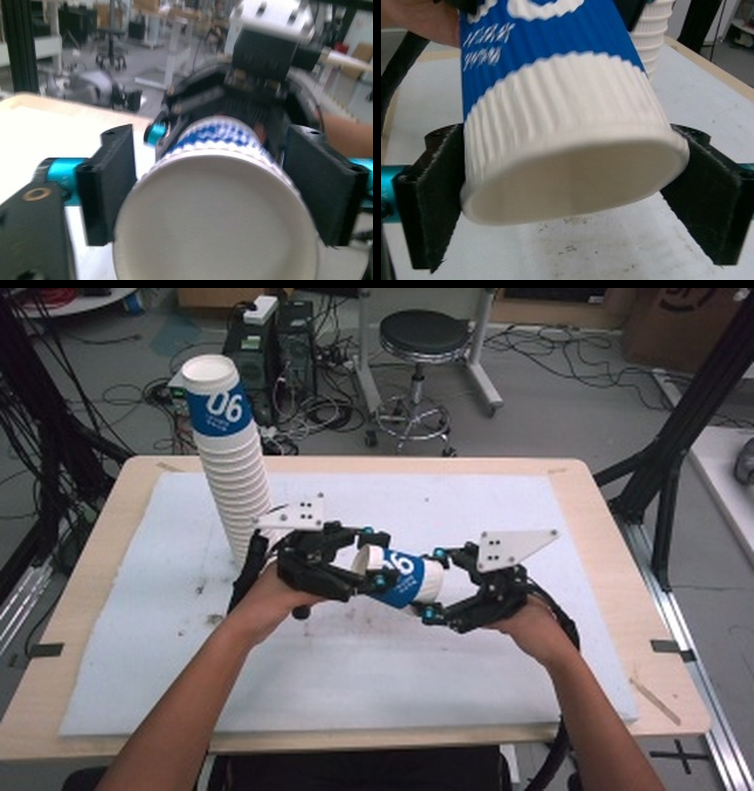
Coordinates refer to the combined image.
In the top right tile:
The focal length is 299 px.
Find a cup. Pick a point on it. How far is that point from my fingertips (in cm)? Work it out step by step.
Where the fingertips would meet: at (563, 183), depth ≈ 11.2 cm
Cup: at (565, 113), depth ≈ 7.3 cm
Ahead = object depth − fingertip depth = 7.3 − 11.2 = -3.9 cm
Right of the fingertips ≈ -0.3 cm
Down from the fingertips ≈ -2.0 cm
Straight-line distance = √(ahead² + right² + down²) = √((-3.9)² + (-0.3)² + (-2.0)²) = 4.4 cm
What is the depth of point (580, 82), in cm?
7.7
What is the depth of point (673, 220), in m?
0.27
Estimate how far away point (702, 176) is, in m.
0.09
